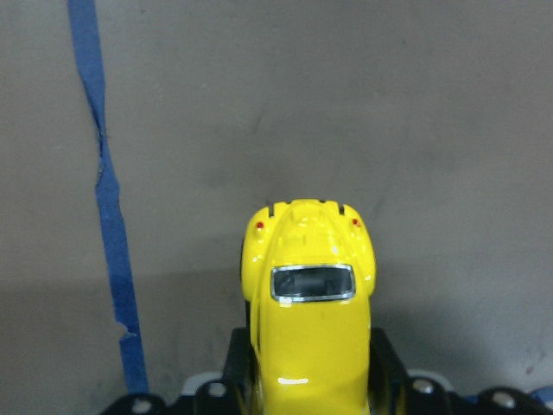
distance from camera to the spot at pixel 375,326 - 192 millimeters
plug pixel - not in the image
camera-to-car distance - 130 millimeters
